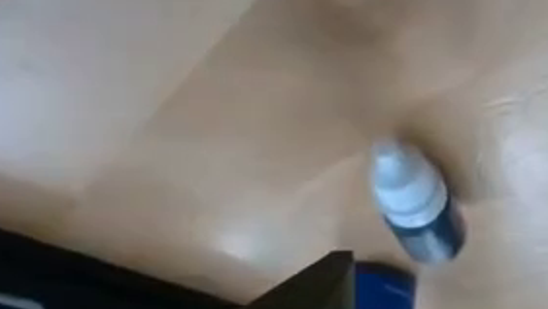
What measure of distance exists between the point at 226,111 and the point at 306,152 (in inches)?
0.95

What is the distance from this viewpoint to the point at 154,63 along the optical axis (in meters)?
0.150

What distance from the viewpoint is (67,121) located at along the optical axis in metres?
0.183

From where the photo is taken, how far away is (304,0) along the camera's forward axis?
121 millimetres

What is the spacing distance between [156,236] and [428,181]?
0.423ft

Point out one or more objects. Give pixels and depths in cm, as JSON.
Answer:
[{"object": "dark bottle", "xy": [412, 208], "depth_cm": 15.2}]

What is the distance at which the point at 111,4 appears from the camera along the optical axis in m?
0.135

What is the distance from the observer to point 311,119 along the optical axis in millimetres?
156

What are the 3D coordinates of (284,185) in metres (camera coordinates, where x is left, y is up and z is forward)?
(-0.004, -0.009, 0.191)

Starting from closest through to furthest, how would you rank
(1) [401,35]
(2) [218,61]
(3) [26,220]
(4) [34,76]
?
1. (1) [401,35]
2. (2) [218,61]
3. (4) [34,76]
4. (3) [26,220]

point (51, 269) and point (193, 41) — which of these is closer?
point (193, 41)

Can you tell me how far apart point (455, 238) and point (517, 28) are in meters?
0.070

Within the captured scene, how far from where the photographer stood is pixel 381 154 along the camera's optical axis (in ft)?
0.494

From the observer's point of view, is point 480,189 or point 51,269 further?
point 51,269

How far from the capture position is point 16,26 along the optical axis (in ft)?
0.489

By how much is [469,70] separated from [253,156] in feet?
0.235

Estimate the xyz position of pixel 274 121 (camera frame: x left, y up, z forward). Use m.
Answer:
(-0.001, 0.008, 0.160)

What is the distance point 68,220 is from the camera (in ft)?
0.818
